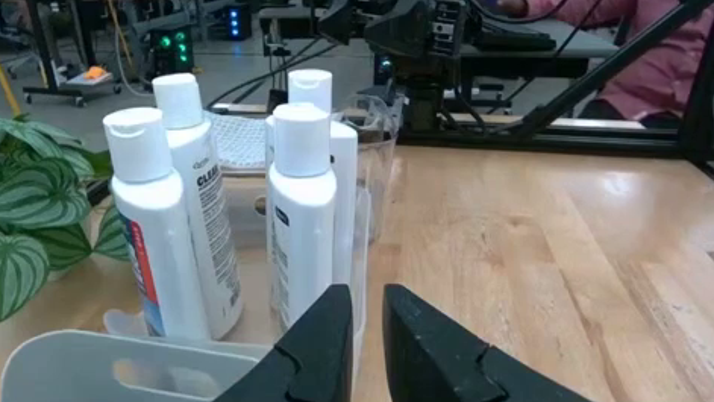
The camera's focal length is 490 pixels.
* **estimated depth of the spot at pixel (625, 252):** 47.9 cm.
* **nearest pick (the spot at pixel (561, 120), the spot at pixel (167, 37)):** The spot at pixel (561, 120).
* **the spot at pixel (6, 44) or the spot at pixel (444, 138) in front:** The spot at pixel (444, 138).
